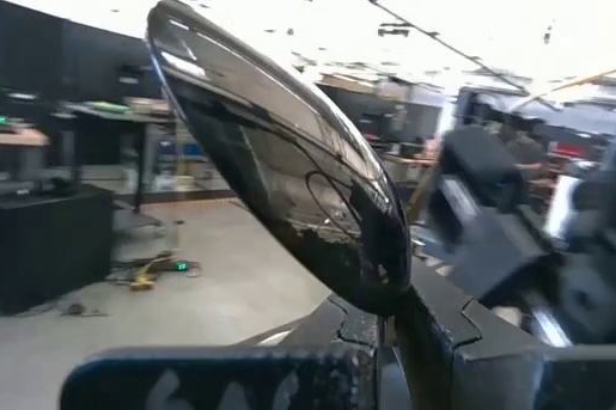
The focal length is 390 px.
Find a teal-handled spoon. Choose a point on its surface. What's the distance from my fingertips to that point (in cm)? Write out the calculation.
Where the fingertips would meet: pixel (388, 266), depth ≈ 11.0 cm
Teal-handled spoon: pixel (280, 167), depth ≈ 6.7 cm
Ahead = object depth - fingertip depth = 6.7 - 11.0 = -4.3 cm
Right of the fingertips ≈ -2.3 cm
Down from the fingertips ≈ -2.4 cm
Straight-line distance = √(ahead² + right² + down²) = √((-4.3)² + (-2.3)² + (-2.4)²) = 5.4 cm
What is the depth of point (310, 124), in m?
0.069
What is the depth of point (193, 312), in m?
2.307
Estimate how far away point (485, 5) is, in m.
4.244
